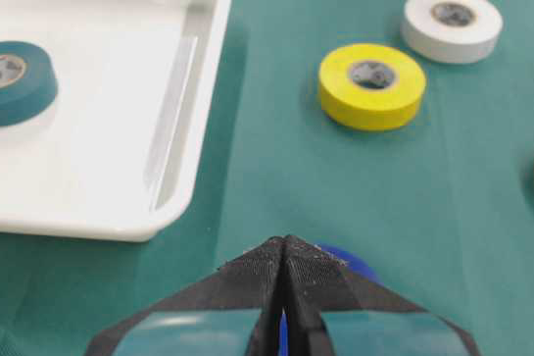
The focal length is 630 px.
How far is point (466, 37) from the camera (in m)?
0.49
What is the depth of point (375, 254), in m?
0.37
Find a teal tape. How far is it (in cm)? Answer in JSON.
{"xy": [7, 77], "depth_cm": 42.7}
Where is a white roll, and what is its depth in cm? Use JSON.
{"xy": [456, 31], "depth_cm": 49.3}
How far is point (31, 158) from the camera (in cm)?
40.6
